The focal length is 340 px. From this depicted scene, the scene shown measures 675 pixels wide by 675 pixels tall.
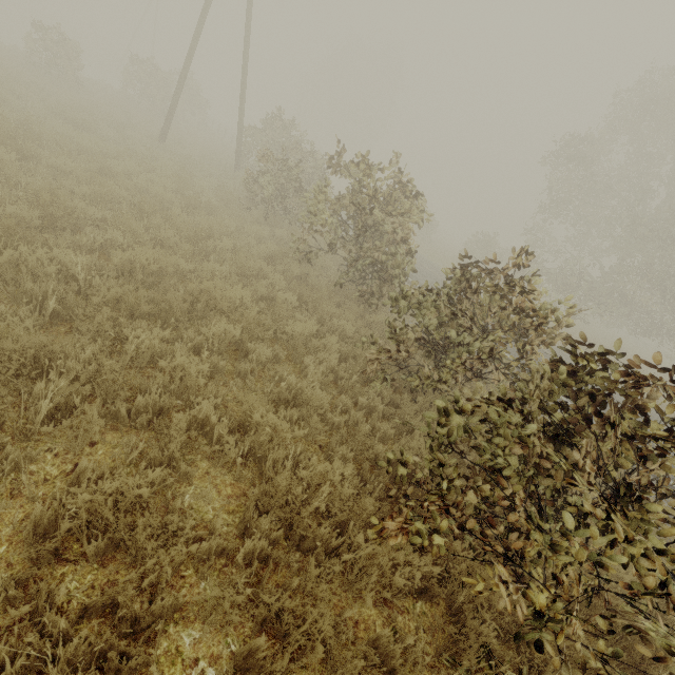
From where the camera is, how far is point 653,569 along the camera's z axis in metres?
2.03

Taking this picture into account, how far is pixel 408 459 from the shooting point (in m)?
3.59

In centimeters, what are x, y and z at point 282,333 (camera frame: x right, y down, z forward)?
(-99, -7, 603)

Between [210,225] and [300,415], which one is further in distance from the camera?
[210,225]

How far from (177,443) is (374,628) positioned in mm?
2354

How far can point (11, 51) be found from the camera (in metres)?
18.5

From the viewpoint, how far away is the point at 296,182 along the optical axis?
11.7 m

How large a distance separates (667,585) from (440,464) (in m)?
1.46

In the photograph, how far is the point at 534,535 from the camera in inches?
92.4

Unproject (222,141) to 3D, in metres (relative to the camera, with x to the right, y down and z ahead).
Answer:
(-8.68, -14.71, 25.38)

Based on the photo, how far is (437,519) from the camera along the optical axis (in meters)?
2.53

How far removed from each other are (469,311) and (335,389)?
7.92ft

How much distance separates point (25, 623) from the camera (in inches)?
74.5

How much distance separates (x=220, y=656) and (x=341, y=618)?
90cm

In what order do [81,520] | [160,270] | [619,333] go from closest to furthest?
[81,520]
[160,270]
[619,333]

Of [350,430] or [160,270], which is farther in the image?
[160,270]

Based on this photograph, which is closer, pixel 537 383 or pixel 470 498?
pixel 470 498

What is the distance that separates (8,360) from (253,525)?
2.81 meters

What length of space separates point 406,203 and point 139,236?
18.9ft

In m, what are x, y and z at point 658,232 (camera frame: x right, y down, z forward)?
(18.18, -5.94, 19.11)

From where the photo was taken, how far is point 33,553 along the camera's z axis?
7.01 ft

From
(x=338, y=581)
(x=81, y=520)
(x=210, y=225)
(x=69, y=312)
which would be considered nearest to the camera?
(x=81, y=520)
